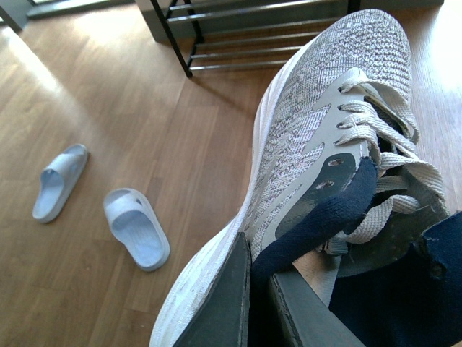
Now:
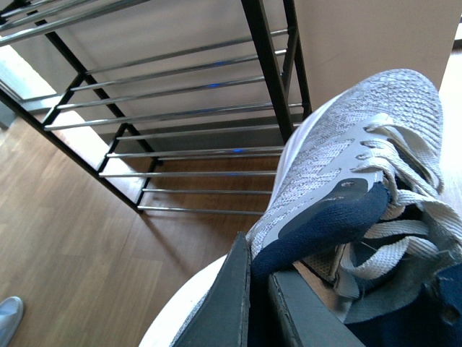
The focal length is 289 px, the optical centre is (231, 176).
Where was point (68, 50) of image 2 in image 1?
out of view
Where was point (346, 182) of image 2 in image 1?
moved
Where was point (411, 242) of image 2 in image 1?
moved
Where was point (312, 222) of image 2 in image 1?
on the gripper
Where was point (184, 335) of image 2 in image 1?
on the gripper
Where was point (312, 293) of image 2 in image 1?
on the gripper
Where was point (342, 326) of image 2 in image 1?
on the gripper
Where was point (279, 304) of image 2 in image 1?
on the gripper
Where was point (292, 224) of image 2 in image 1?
on the gripper
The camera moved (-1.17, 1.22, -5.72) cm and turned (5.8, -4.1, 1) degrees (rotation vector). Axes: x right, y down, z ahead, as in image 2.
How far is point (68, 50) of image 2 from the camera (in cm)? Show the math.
In image 1: out of view, so can't triangulate
Estimated depth ≈ 60.8 cm
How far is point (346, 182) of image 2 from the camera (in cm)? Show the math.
In image 1: it moved, so can't triangulate
Estimated depth ≈ 9.7 cm
